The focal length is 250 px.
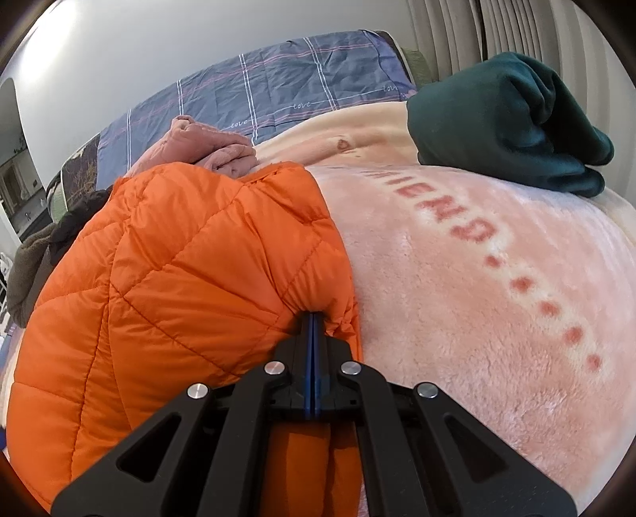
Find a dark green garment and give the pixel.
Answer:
(508,123)

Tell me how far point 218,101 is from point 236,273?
1.045m

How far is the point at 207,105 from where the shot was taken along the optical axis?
2.640 ft

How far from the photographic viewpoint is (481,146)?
0.587 feet

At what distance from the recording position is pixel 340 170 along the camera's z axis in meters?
0.286

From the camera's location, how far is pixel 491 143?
16.3cm

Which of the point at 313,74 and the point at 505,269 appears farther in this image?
the point at 313,74

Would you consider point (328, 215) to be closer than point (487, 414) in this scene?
No

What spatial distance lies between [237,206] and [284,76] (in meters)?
1.001

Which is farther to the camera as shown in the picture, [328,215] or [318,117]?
[318,117]

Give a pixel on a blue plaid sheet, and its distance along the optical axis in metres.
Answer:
[278,87], 0.799 metres

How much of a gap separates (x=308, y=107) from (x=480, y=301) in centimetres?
94.0

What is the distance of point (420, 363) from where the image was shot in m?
0.093

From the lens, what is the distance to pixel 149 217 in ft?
0.326

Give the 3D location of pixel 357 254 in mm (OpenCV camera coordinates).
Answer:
(26, -4, 150)

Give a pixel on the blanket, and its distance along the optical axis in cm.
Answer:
[496,318], 9.0 cm

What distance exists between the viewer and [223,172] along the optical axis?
31.5cm

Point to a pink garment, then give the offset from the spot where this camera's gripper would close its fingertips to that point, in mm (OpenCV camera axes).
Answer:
[207,146], offset (-176, -219, 204)

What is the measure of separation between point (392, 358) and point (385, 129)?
537 mm

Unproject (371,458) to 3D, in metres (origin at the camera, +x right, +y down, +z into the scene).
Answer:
(0.014, 0.050, 0.046)

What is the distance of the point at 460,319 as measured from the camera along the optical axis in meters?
0.099
